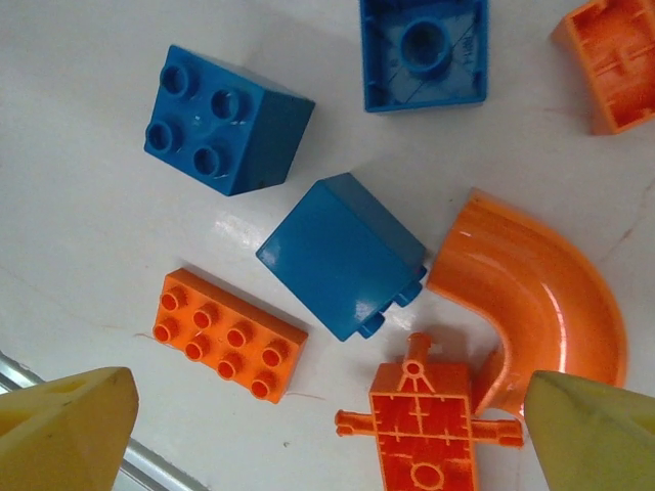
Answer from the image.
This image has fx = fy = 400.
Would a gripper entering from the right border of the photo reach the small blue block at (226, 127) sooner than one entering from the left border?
No.
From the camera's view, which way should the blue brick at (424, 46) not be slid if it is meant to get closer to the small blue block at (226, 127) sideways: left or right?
Right.
